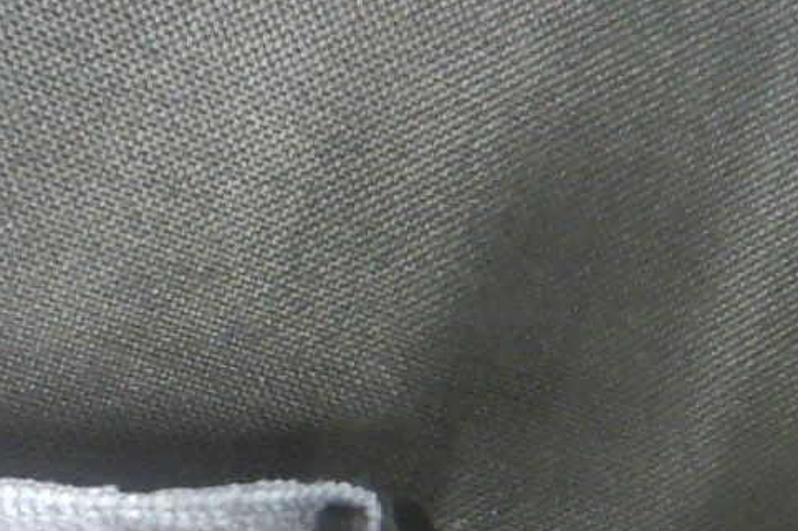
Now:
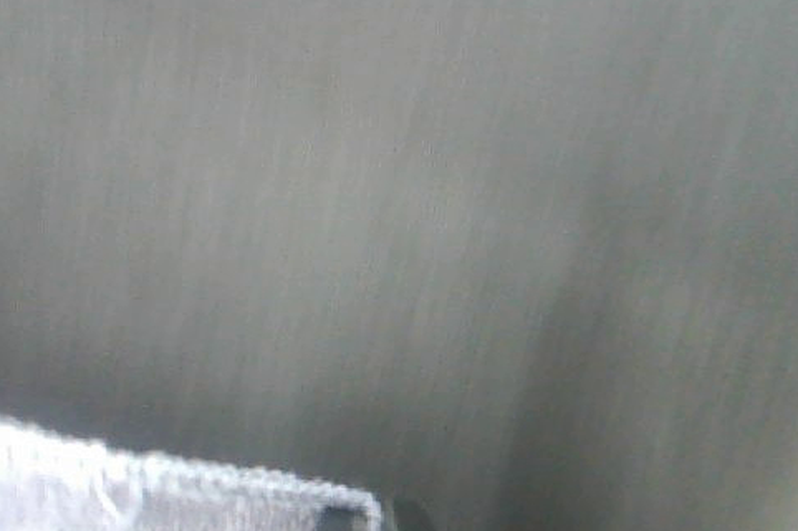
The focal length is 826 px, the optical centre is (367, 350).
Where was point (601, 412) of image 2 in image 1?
out of view
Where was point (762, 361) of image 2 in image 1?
out of view
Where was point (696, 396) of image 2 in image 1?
out of view
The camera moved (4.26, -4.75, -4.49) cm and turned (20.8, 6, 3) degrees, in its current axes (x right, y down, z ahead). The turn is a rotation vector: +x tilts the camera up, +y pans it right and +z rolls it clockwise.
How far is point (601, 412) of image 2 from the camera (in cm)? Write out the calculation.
Same point in image 1: out of view, so can't triangulate
Depth by eye ≈ 26.0 cm
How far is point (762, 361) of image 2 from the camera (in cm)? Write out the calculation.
Same point in image 1: out of view, so can't triangulate
Depth by eye ≈ 27.6 cm
